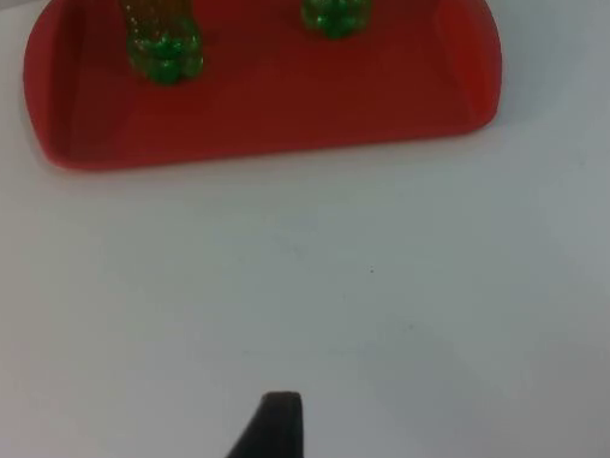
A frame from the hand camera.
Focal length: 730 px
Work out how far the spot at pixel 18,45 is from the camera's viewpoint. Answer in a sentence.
The spot at pixel 18,45 sits 66.1 cm from the camera.

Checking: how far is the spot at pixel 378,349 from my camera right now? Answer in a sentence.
Looking through the camera, the spot at pixel 378,349 is about 44.9 cm away.

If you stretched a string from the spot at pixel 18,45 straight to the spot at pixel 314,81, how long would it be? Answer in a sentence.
The distance of the spot at pixel 18,45 from the spot at pixel 314,81 is about 26.6 cm.

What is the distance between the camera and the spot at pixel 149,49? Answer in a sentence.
The depth at the spot at pixel 149,49 is 59.0 cm.

